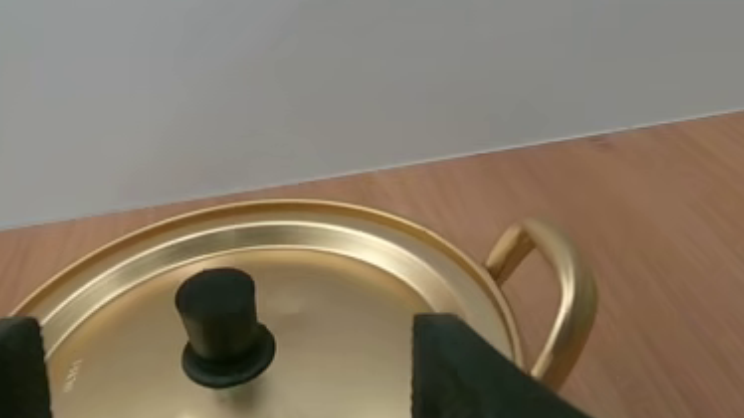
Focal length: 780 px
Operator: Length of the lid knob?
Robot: About 3.2 cm
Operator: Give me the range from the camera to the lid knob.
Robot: About 21.3 cm
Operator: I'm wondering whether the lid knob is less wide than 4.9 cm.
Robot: Yes
